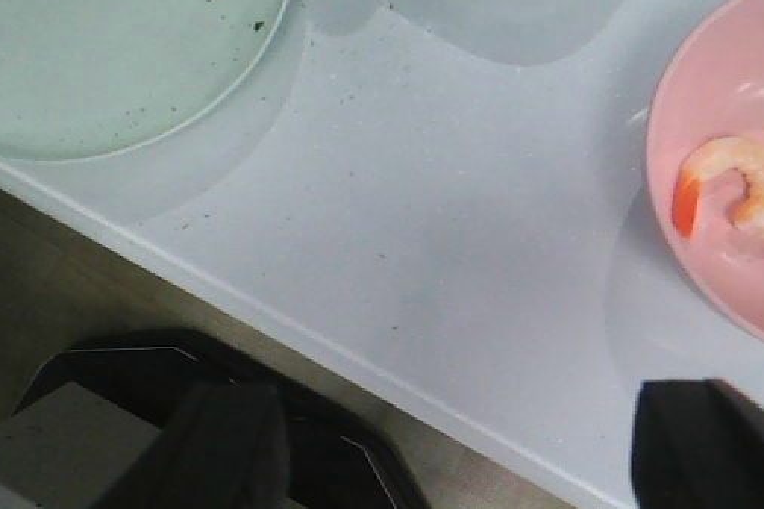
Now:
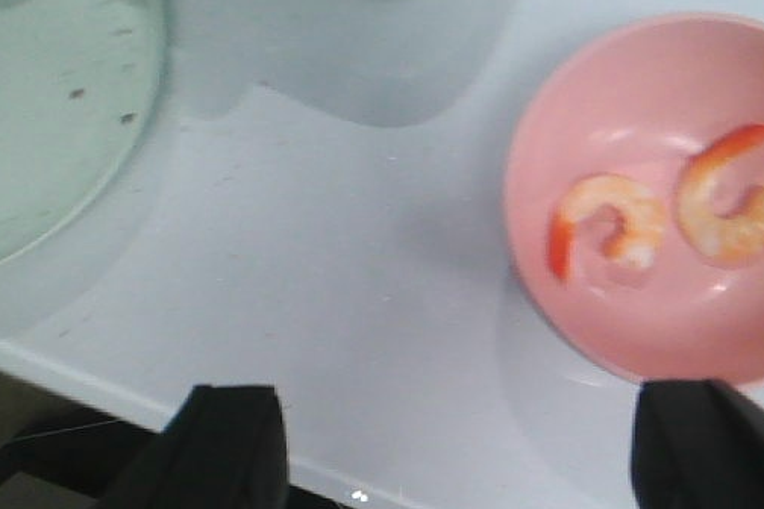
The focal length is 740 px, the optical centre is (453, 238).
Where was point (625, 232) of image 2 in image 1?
[752, 198]
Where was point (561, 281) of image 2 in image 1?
[685, 237]
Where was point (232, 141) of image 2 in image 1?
[358, 61]
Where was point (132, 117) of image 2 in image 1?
[263, 25]
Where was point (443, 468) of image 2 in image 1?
[535, 411]
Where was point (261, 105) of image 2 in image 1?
[390, 27]
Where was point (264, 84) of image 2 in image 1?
[395, 6]
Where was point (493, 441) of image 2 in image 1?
[588, 391]
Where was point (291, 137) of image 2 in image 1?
[417, 63]
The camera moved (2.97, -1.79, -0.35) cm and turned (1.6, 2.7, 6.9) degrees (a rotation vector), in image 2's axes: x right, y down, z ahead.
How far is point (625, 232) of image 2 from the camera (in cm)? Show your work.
Same point in image 1: (752, 198)
Lens distortion: small
Corrected for the turn = (752, 198) rotated by (-1.6, -2.7, -6.9) degrees = (706, 186)
Shift in x = 706 - 625 = 81 px
Pixels from centre = 706 - 453 = 253 px
Depth = (focal length * move right - pixels from centre * move ahead) / shift = (740 * 2.97 - 253 * (-0.35)) / 81 = (2197.8 - (-88.55)) / 81 = 2286.35 / 81 = 28.2 cm
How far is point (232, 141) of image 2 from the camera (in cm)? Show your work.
Same point in image 1: (358, 61)
Lens distortion: small
Corrected for the turn = (358, 61) rotated by (-1.6, -2.7, -6.9) degrees = (304, 96)
Shift in x = 304 - 232 = 72 px
Pixels from centre = 304 - 453 = -149 px
Depth = (focal length * move right - pixels from centre * move ahead) / shift = (740 * 2.97 - (-149) * (-0.35)) / 72 = (2197.8 - 52.15) / 72 = 2145.65 / 72 = 29.8 cm
